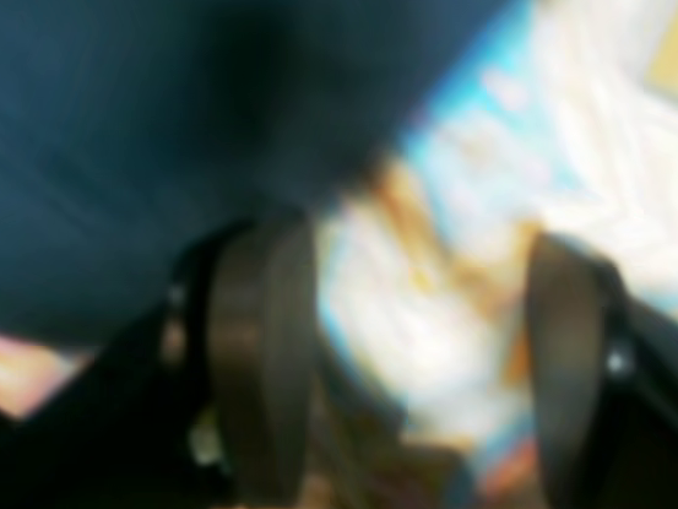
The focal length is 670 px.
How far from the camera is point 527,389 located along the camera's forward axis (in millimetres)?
119

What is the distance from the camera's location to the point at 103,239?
4.94 inches

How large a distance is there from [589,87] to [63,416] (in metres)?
0.089

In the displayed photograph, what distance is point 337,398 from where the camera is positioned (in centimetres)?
12.9

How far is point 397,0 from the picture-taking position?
0.371 ft

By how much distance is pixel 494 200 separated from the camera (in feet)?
0.377

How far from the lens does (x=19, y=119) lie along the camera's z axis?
12.5 cm

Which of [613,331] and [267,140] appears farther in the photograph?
[267,140]

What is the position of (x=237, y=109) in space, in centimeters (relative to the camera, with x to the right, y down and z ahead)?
(-1.7, -2.5, 12.4)

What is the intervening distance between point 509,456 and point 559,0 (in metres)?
0.079

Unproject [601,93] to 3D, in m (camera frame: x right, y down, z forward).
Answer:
(0.042, -0.026, 0.107)

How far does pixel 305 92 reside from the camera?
12.0cm

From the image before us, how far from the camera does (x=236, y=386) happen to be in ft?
0.273

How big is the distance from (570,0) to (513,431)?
7.4 cm

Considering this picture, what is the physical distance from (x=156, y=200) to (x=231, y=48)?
0.096 ft

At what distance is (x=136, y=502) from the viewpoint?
0.244 feet

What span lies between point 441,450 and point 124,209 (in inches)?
2.86

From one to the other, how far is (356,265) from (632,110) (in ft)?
0.175

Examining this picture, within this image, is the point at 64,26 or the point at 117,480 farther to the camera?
the point at 64,26

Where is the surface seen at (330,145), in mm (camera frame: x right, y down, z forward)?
(-1, -19, 121)

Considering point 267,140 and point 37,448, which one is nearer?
point 37,448
